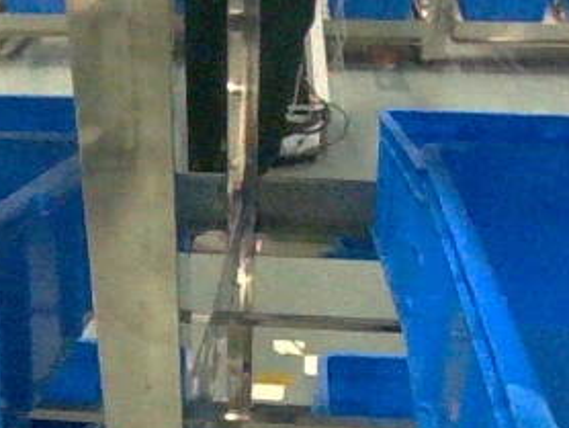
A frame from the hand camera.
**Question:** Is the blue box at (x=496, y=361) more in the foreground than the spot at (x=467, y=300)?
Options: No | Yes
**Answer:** Yes

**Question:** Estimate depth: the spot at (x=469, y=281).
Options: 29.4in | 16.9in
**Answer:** 16.9in

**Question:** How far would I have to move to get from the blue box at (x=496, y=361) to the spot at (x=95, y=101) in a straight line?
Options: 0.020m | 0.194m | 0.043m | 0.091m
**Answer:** 0.194m

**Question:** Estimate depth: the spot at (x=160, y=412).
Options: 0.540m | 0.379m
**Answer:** 0.379m

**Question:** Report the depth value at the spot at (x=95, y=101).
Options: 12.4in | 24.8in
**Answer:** 12.4in

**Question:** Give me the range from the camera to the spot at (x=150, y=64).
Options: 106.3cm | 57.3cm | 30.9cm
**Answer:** 30.9cm

